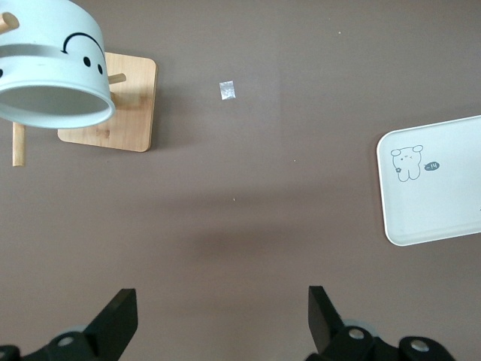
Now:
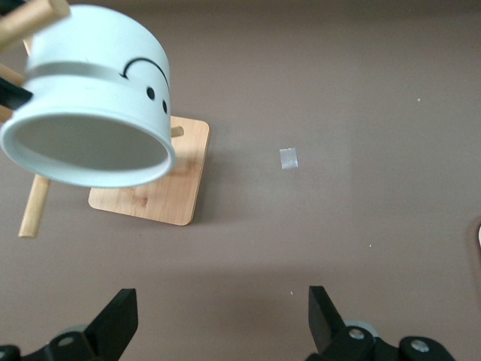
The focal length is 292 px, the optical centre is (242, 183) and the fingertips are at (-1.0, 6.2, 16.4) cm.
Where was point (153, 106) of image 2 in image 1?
[90, 71]
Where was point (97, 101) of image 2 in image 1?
[48, 74]
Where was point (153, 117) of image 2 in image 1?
[92, 80]
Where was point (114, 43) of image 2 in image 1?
[52, 25]
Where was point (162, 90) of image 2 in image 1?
[96, 56]
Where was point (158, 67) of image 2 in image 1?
[90, 37]
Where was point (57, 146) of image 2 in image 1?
[25, 101]
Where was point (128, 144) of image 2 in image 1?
[78, 96]
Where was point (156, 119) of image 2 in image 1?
[94, 81]
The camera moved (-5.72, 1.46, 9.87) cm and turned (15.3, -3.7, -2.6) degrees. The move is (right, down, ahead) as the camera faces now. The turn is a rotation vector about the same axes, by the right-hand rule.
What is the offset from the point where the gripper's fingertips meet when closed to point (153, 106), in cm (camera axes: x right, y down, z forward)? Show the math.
Same point in image 1: (90, 71)
Lens distortion: small
With the camera's turn undone = (90, 71) rotated by (-15.3, 3.7, 2.6) degrees = (125, 150)
Parallax in y = 150 − 106 = 44 px
Pixels from centre = 150 − 183 = -33 px
Depth = (focal length × move down − pixels from centre × move ahead) ÷ parallax = (292 × 1.46 − (-33) × 9.87) ÷ 44 = (426.32 − (-325.71)) ÷ 44 = 752.03 ÷ 44 = 17.1 cm
Right of the camera = (x − centre x) × depth ÷ focal length = (153 − 242) × 17.1 ÷ 292 = -5.2 cm
Down from the camera = (y − centre y) × depth ÷ focal length = (106 − 183) × 17.1 ÷ 292 = -4.5 cm
Offset = (right, down, depth) − fingertips = (-5.2, -4.5, 17.1) − (-1.0, 6.2, 16.4) = (-4.2, -10.7, 0.7) cm
Between the fingers? no
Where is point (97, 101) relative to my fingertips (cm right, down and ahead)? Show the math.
Same point in image 1: (48, 74)
Lens distortion: small
With the camera's turn undone = (48, 74) rotated by (-15.3, 3.7, 2.6) degrees = (88, 152)
Parallax in y = 152 − 101 = 51 px
Pixels from centre = 152 − 183 = -31 px
Depth = (focal length × move down − pixels from centre × move ahead) ÷ parallax = (292 × 1.46 − (-31) × 9.87) ÷ 51 = (426.32 − (-305.97)) ÷ 51 = 732.29 ÷ 51 = 14.4 cm
Right of the camera = (x − centre x) × depth ÷ focal length = (97 − 242) × 14.4 ÷ 292 = -7.2 cm
Down from the camera = (y − centre y) × depth ÷ focal length = (101 − 183) × 14.4 ÷ 292 = -4.0 cm
Offset = (right, down, depth) − fingertips = (-7.2, -4.0, 14.4) − (-1.0, 6.2, 16.4) = (-6.2, -10.2, -2.0) cm
Between the fingers? no
